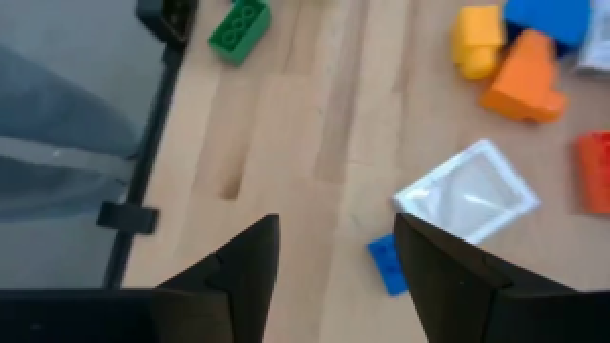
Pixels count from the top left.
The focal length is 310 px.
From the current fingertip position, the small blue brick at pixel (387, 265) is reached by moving 5 cm right, 10 cm down and 11 cm forward.
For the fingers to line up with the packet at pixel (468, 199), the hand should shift 12 cm right.
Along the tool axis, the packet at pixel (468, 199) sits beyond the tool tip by 13 cm.
